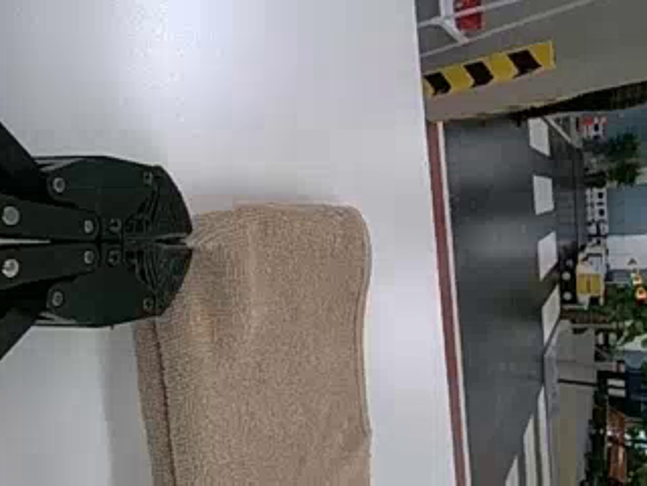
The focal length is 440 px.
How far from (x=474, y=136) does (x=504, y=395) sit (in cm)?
242.7

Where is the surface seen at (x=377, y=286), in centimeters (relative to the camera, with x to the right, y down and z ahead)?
(5.1, 4.1, 41.1)

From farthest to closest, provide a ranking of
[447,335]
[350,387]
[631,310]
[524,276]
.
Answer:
[631,310] → [524,276] → [447,335] → [350,387]

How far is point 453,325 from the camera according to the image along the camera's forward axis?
9.975 feet

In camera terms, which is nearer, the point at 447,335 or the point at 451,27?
the point at 451,27

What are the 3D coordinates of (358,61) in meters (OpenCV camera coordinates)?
(0.033, -0.167, 0.402)

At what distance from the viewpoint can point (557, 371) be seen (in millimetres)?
6241

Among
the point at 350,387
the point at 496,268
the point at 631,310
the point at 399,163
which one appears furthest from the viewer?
the point at 631,310

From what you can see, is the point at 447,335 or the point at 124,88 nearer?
the point at 124,88

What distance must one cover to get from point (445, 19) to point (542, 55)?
18.85 inches

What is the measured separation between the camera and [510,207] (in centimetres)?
477.1

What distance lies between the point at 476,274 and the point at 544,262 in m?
3.602

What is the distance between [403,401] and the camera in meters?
0.442

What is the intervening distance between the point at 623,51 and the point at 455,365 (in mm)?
2119

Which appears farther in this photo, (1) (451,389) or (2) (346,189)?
(1) (451,389)

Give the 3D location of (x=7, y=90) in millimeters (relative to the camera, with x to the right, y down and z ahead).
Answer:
(-132, -64, 185)

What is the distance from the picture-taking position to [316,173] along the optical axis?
34.8cm

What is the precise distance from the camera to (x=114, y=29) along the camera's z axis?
0.220 meters

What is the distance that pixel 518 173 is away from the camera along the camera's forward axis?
5217 mm

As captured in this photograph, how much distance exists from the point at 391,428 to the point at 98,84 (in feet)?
1.215

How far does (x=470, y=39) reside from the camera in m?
1.831

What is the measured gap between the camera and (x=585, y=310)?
771.4 cm
